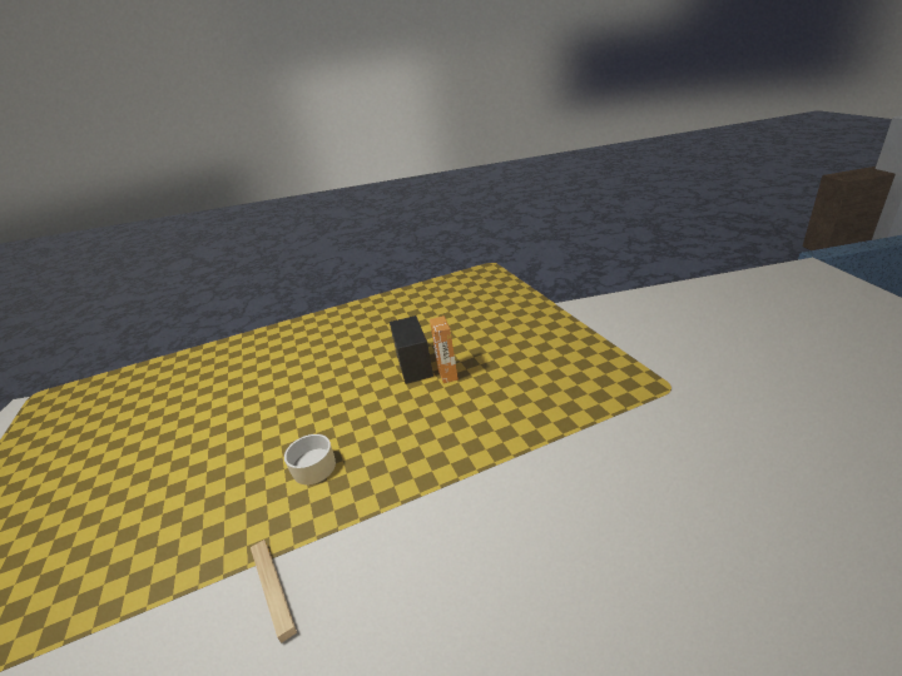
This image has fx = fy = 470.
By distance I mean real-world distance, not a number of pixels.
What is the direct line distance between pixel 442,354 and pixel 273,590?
about 10 in

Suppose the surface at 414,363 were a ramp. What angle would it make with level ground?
about 90 deg

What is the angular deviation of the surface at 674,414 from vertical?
about 90 deg

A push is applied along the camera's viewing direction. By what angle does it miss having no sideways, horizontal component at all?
about 59 deg

